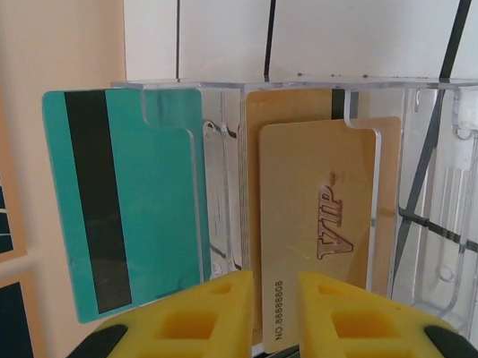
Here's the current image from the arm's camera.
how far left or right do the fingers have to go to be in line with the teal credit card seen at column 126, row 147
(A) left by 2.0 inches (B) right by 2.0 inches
(A)
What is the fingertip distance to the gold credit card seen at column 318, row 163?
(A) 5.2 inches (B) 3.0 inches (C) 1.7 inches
(C)
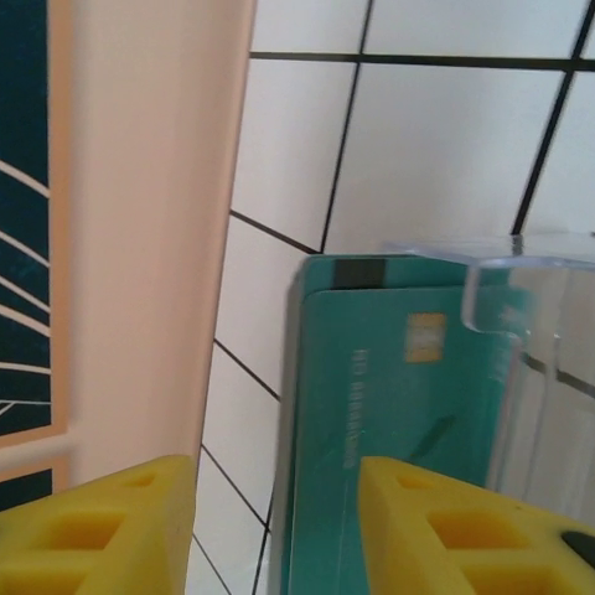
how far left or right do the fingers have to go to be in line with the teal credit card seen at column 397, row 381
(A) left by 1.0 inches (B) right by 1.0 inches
(B)
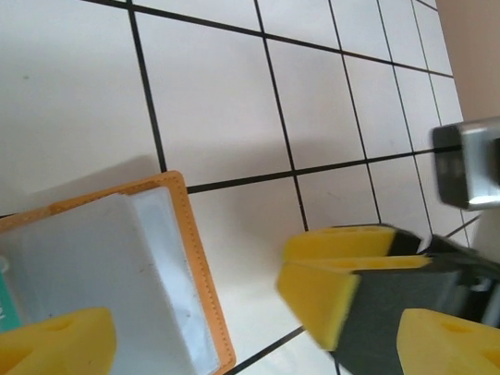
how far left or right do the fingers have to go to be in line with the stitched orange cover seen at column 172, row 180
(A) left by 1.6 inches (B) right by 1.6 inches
(A)
